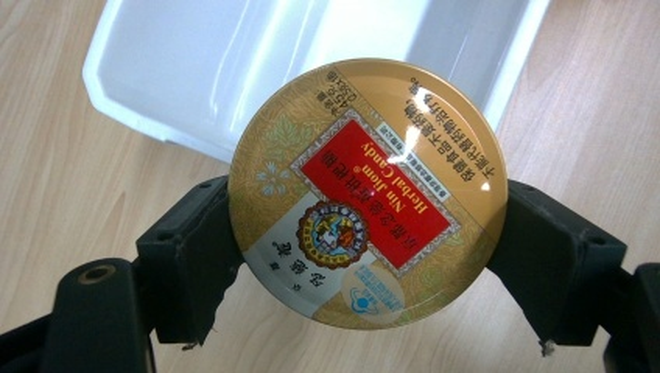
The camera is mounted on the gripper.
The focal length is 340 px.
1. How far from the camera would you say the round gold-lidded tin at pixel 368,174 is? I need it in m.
0.080 m
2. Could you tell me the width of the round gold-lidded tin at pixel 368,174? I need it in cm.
6.8 cm
